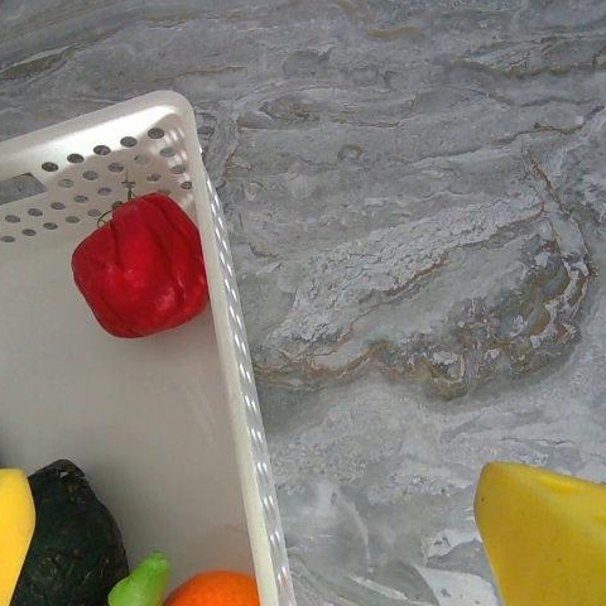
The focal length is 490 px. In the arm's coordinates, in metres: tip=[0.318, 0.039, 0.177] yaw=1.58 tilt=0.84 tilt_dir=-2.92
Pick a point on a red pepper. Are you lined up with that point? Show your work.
Red pepper: pixel (140, 263)
Where the gripper would land if lowered straight down: (333, 491)
Error right in the image ≈ -0.070 m
Error up in the image ≈ 0.098 m
Image right, in the arm's axes = (cos(yaw), sin(yaw)) = (cos(1.58), sin(1.58)) = (-0.009, 1.000)
Image up, in the arm's axes = (-sin(yaw), cos(yaw)) = (-1.000, -0.009)
Move = error right × image right + error up × image up = -0.070 × (-0.009, 1.000) + 0.098 × (-1.000, -0.009) = (-0.097, -0.071) m
Goal = tip + move = (0.318, 0.039) + (-0.097, -0.071) = (0.221, -0.032) m
Length of the move = √((-0.097)² + (-0.071)²) = 0.120 m
Lined up (within 0.02 m)? 0.120 ≥ 0.02, so no
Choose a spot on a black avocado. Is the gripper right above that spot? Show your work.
Black avocado: pixel (77, 535)
Where the gripper would land if lowered straight down: (333, 491)
Error right in the image ≈ -0.106 m
Error up in the image ≈ -0.016 m
Image right, in the arm's axes = (cos(yaw), sin(yaw)) = (cos(1.58), sin(1.58)) = (-0.009, 1.000)
Image up, in the arm's axes = (-sin(yaw), cos(yaw)) = (-1.000, -0.009)
Move = error right × image right + error up × image up = -0.106 × (-0.009, 1.000) + (-0.016) × (-1.000, -0.009) = (0.017, -0.106) m
Goal = tip + move = (0.318, 0.039) + (0.017, -0.106) = (0.335, -0.067) m
Length of the move = √(0.017² + (-0.106)²) = 0.107 m
Lined up (within 0.02 m)? 0.107 ≥ 0.02, so no
